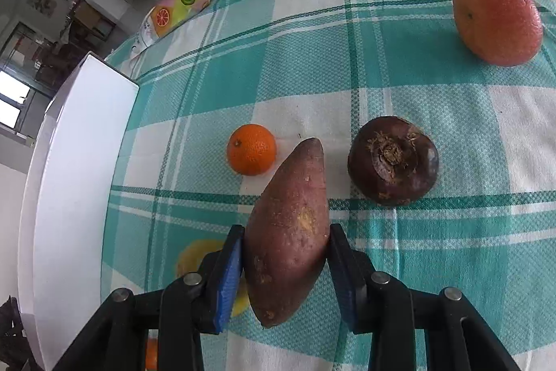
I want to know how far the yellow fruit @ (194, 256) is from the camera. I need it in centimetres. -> 12.3 centimetres
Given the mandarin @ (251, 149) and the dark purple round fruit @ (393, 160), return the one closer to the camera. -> The dark purple round fruit
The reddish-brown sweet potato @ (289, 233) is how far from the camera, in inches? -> 3.7 inches
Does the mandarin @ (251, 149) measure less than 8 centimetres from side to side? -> Yes
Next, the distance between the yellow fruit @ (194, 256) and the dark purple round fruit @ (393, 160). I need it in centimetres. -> 11.4 centimetres
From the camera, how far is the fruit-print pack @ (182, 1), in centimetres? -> 28.7 centimetres
